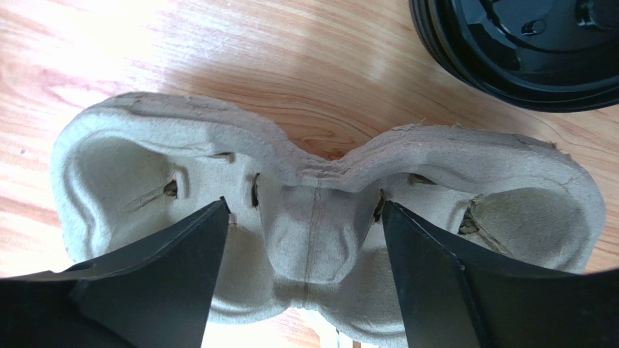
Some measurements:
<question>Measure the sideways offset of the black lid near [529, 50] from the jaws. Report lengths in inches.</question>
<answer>right: 3.1in</answer>
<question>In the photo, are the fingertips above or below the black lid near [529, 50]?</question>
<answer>below</answer>
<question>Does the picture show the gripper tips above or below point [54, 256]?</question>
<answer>above</answer>
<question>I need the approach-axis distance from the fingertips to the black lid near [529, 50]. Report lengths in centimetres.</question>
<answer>around 2.0cm</answer>
